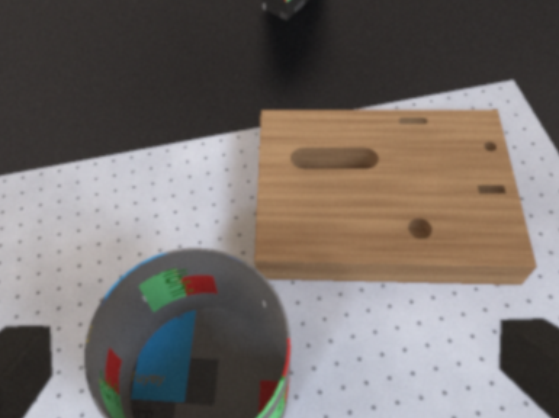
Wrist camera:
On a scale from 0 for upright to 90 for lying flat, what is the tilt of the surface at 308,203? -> 90 degrees.
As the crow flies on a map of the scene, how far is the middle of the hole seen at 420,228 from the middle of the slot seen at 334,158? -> 59mm.
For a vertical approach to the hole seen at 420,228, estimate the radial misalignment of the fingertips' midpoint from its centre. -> 118mm.
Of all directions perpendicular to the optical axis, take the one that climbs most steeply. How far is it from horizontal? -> 30 degrees.
